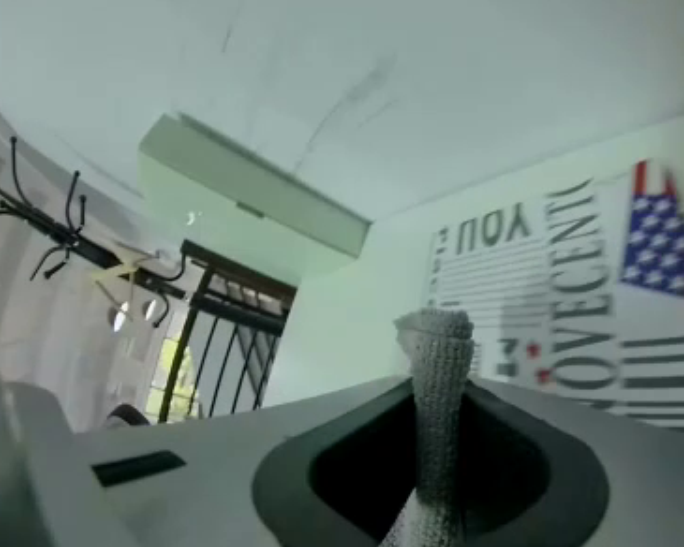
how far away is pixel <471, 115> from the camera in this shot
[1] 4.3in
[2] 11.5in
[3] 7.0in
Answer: [3]
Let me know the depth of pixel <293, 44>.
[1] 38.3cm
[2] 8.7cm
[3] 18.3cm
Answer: [3]
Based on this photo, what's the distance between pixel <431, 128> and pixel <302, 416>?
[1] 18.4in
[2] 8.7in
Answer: [2]
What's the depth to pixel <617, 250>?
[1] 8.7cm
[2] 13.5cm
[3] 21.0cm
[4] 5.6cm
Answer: [1]
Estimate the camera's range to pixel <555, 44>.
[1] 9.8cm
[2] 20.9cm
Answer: [1]
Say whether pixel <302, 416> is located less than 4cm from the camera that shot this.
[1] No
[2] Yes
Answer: [1]
